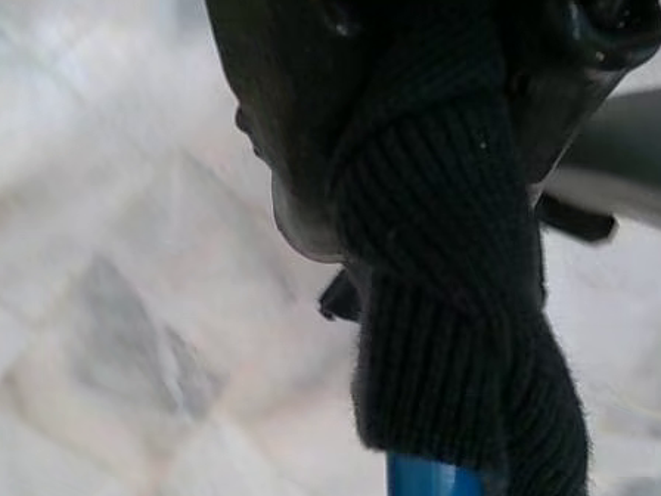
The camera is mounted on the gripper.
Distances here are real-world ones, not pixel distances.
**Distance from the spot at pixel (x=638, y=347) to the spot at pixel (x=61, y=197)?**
81 cm.

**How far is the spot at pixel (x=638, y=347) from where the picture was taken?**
80 cm.

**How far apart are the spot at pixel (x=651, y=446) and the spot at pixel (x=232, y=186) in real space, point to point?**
69 cm.

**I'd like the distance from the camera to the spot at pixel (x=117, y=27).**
77 cm.

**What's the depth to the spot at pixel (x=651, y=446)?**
81 cm.

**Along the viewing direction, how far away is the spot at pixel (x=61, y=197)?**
78 cm.

